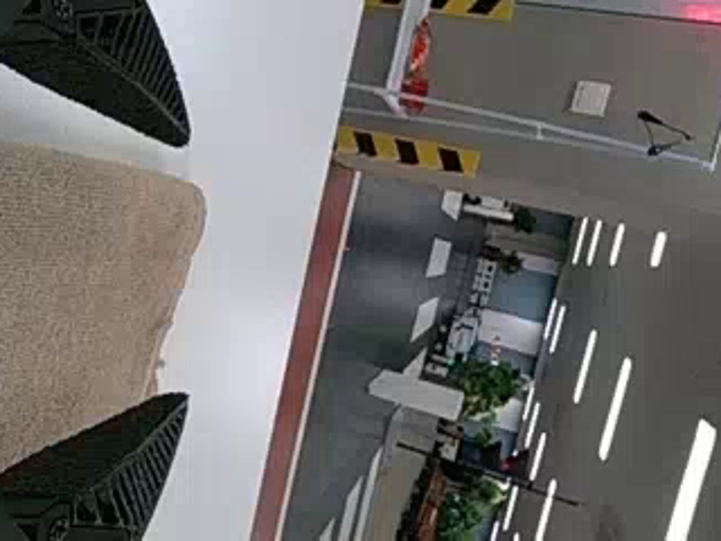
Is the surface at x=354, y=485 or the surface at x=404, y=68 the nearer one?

the surface at x=404, y=68

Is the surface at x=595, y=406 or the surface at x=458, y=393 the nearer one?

the surface at x=458, y=393

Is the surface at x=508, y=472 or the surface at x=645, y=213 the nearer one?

the surface at x=645, y=213

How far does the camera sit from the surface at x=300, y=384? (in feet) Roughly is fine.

10 ft

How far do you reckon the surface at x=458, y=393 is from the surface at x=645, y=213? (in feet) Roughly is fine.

11 ft

